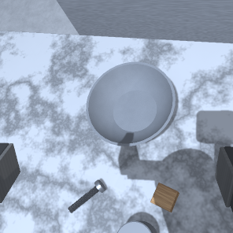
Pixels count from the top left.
Input: Please tell me the depth of the cube near column 164, row 197 as seen from the camera.
Output: Roughly 10.6 inches.
Input: Please tell me the depth of the bowl near column 130, row 104 as seen from the camera.
Output: Roughly 13.4 inches.
Input: Please tell me the depth of the bolt near column 87, row 196 as seen from the camera.
Output: Roughly 12.0 inches.
Input: Please tell me the depth of the surface at column 23, row 63 as seen from the camera.
Output: Roughly 16.8 inches.
Input: Please tell me the depth of the surface at column 227, row 44 as seen from the camera.
Output: Roughly 13.1 inches.
Input: Please tell me the depth of the surface at column 164, row 7 as seen from the camera.
Output: Roughly 28.4 inches.
Input: the depth at the surface at column 97, row 33?
Output: Roughly 36.8 inches.
